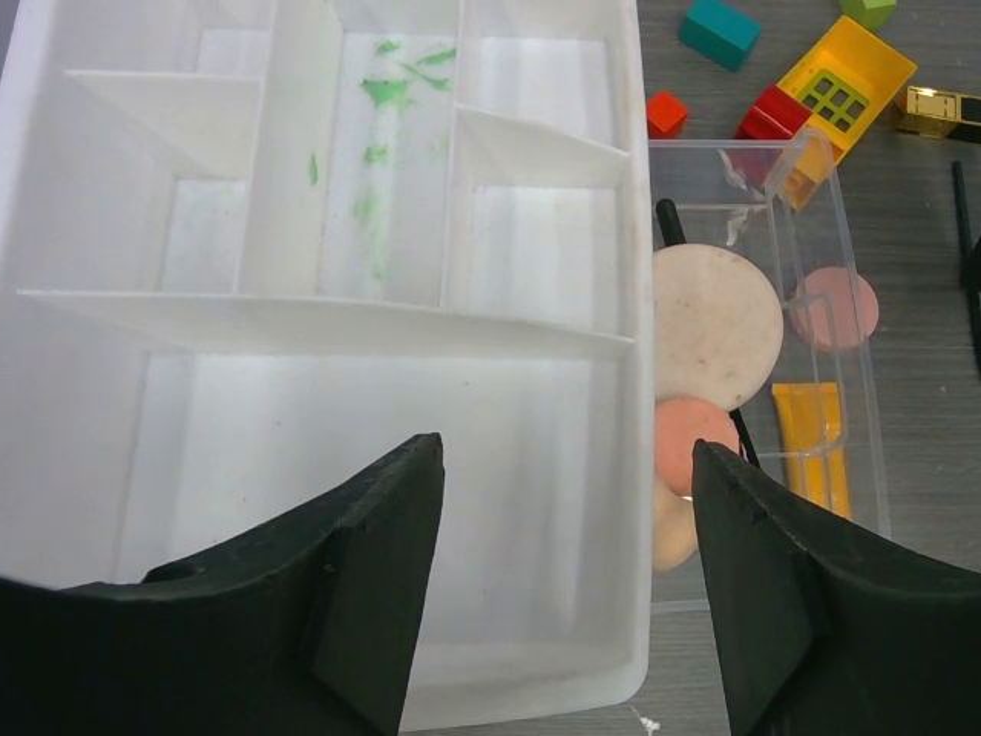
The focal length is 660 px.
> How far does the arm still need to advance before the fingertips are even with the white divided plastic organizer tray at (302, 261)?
approx. 7.9cm
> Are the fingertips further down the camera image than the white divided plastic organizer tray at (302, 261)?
yes
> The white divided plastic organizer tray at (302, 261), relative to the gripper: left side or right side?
left
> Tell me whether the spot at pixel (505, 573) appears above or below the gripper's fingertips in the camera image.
below
